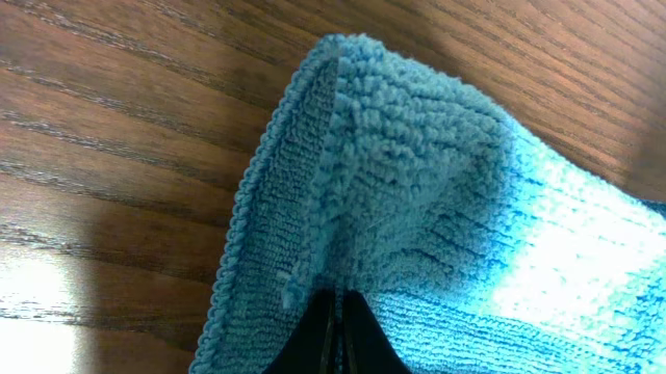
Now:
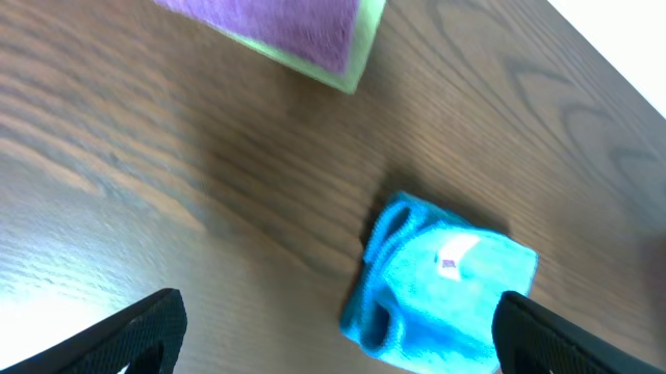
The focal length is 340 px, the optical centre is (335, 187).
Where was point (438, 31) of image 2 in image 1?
out of view
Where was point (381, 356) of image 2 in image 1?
out of view
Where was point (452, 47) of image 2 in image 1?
out of view
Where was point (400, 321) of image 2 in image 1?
out of view
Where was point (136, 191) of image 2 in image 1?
out of view
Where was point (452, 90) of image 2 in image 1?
out of view
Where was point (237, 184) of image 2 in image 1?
out of view
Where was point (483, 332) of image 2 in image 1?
out of view
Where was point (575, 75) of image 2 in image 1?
out of view
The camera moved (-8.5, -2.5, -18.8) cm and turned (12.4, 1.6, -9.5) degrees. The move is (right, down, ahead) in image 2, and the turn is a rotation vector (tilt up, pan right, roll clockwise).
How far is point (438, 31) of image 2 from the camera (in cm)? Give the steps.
Same point in image 1: out of view, so can't triangulate
Depth by eye ≈ 29.3 cm
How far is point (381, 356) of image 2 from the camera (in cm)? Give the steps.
Same point in image 1: out of view, so can't triangulate
Depth by eye ≈ 20.5 cm
